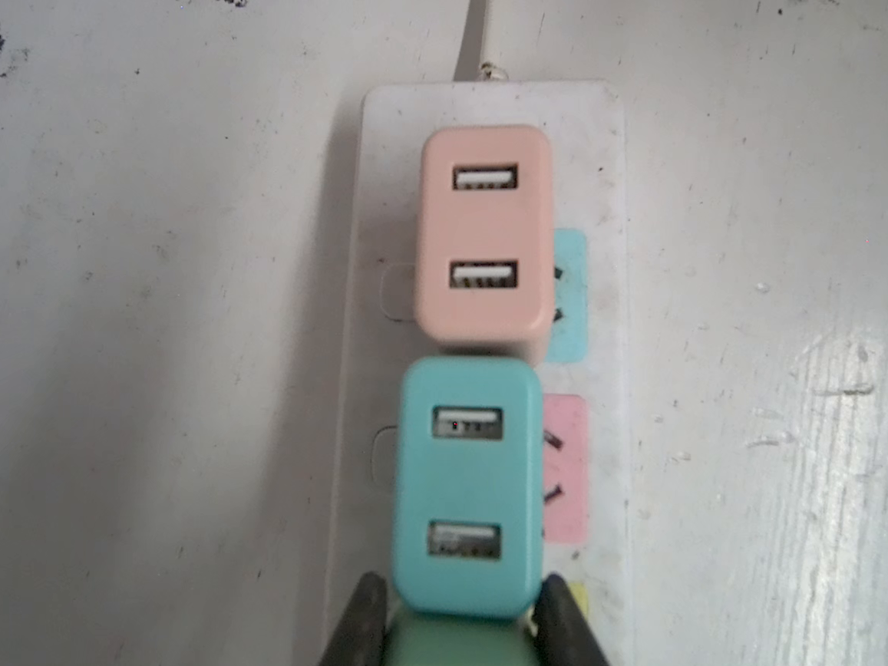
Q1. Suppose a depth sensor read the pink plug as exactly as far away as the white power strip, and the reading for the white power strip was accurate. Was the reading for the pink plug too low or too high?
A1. Too high

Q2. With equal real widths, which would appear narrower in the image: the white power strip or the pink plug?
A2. The white power strip

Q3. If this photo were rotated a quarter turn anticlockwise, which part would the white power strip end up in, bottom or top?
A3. Top

